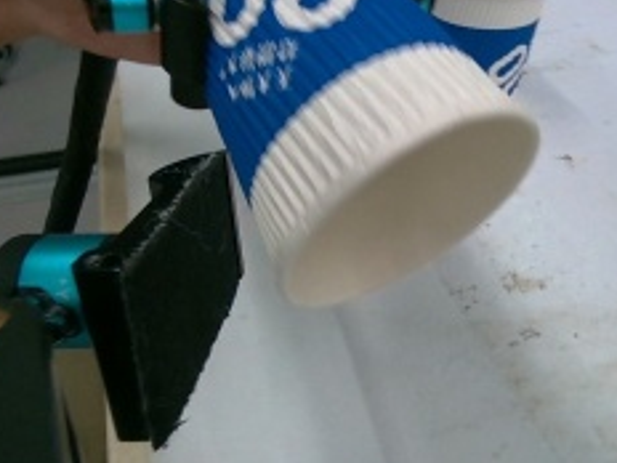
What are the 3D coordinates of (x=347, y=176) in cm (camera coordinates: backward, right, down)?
(-11.9, 0.8, -1.1)

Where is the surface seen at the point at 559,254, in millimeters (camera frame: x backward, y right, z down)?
(-283, 129, 12)

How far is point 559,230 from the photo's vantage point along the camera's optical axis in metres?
0.296

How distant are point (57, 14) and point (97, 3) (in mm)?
141

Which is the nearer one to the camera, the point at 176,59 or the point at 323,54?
the point at 323,54

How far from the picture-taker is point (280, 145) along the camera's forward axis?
130 millimetres

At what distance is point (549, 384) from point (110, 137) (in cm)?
31.1

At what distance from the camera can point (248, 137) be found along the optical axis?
0.139 metres

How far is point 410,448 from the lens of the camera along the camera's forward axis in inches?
8.53

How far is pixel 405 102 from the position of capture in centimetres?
11.8

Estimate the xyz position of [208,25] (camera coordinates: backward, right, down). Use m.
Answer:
(-0.146, -0.024, -0.051)

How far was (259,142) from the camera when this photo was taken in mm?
136

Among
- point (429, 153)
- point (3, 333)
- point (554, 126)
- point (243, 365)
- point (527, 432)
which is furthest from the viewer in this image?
point (554, 126)

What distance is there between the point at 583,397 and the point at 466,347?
5.2 centimetres

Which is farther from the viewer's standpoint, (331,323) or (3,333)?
(331,323)

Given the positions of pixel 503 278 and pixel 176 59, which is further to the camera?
pixel 503 278

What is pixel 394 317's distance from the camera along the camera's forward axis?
26.4cm

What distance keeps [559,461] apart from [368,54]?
168 millimetres

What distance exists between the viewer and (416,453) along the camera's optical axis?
0.215 metres

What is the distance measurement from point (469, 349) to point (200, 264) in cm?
18.1

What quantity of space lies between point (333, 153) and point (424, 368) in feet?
0.488

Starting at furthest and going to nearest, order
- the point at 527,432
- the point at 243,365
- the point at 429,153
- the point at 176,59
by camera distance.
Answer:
the point at 243,365 > the point at 527,432 > the point at 176,59 > the point at 429,153

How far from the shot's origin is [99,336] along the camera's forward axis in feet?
0.251
